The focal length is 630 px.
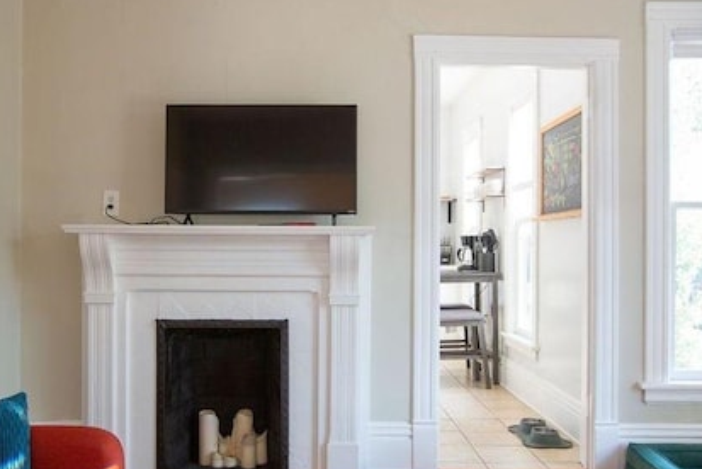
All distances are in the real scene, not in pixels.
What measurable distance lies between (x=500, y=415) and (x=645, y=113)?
215cm

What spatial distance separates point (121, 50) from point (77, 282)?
3.88 ft

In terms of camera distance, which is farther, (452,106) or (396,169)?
(452,106)

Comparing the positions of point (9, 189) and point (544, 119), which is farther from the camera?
point (544, 119)

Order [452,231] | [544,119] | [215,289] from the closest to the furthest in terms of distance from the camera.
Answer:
[215,289], [544,119], [452,231]

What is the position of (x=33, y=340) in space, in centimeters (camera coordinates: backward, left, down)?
(-309, 160, 53)

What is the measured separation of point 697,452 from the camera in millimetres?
3095

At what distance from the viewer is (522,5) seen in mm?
3208

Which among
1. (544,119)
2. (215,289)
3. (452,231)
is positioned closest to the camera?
(215,289)

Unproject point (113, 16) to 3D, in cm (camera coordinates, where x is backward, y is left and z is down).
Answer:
(-311, 118, -108)

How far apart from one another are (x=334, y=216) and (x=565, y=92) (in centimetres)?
179

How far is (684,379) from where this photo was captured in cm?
327

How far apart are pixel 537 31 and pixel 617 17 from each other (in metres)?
0.41

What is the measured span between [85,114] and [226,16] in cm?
86

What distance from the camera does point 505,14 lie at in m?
3.20

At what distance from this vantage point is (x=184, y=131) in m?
3.02

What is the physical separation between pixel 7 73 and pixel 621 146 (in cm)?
303

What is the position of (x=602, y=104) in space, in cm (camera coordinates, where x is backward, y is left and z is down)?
(-322, -125, -65)

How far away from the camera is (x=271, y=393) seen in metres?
3.07

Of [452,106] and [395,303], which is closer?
[395,303]

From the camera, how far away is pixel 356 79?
316cm

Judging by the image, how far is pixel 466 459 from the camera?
11.1 feet

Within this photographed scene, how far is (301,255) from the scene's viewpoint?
2965 mm
